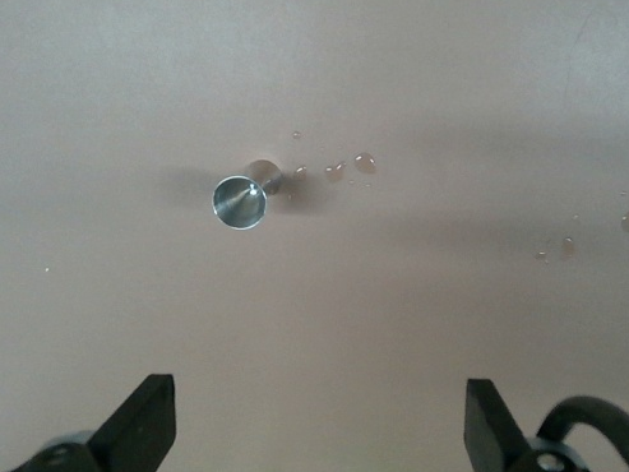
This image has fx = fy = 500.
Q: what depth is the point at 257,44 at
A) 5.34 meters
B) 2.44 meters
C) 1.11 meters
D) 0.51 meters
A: D
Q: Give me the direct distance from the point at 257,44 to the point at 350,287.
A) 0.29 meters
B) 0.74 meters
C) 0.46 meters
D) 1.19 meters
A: A
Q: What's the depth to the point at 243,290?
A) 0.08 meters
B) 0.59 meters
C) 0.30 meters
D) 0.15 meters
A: B
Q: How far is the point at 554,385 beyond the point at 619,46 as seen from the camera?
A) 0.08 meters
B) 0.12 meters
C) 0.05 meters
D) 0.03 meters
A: B
